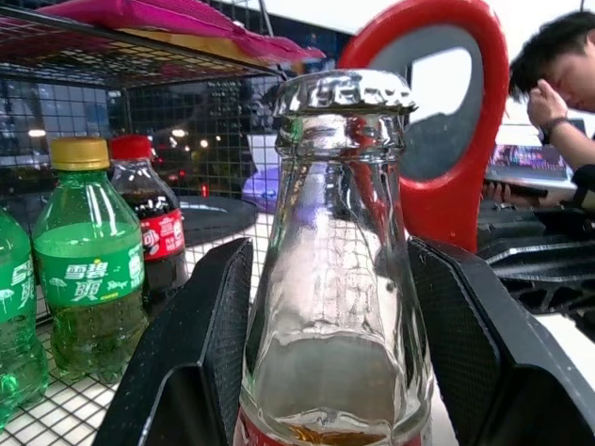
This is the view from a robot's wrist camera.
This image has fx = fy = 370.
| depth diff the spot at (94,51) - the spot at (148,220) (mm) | -67 |
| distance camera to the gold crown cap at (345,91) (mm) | 82 |
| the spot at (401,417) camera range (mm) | 84 |
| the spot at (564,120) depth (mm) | 829 |
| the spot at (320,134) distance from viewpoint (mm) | 84 |
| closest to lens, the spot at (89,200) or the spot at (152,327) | spot at (152,327) |
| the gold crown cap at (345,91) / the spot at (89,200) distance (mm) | 198 |
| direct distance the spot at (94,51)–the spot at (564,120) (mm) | 958 |
